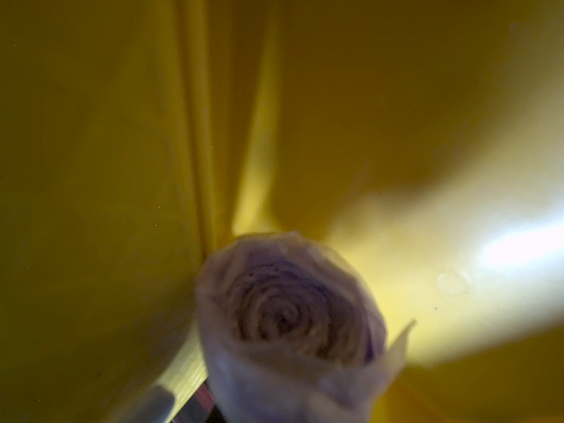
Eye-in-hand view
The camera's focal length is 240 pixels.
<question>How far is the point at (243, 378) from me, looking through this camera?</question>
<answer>Depth: 0.075 m.</answer>
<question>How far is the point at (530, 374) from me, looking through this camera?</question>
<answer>Depth: 0.096 m.</answer>
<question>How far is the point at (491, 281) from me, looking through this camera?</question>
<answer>Depth: 0.086 m.</answer>
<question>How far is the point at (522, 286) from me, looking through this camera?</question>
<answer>Depth: 0.081 m.</answer>
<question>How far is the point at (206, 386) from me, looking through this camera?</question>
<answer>Depth: 0.304 m.</answer>
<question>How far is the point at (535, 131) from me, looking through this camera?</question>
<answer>Depth: 0.062 m.</answer>
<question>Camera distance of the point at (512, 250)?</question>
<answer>Roughly 0.077 m.</answer>
